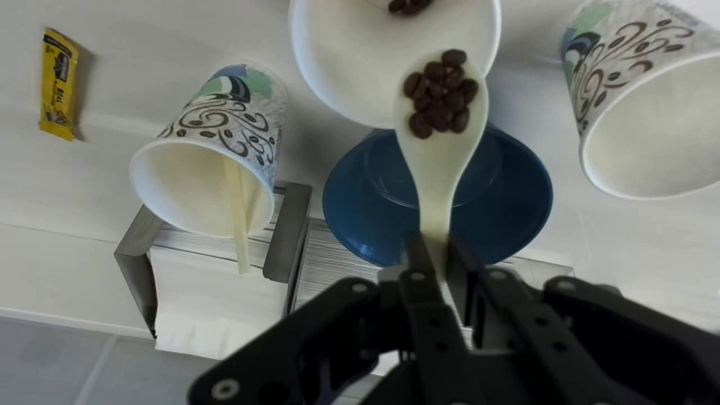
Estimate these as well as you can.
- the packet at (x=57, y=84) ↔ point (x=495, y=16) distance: 33.9cm
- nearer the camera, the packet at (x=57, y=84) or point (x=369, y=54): point (x=369, y=54)
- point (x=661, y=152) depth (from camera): 23.8cm
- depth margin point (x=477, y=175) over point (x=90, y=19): 7.2cm
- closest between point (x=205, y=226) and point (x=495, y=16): point (x=495, y=16)
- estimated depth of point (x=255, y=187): 28.3cm
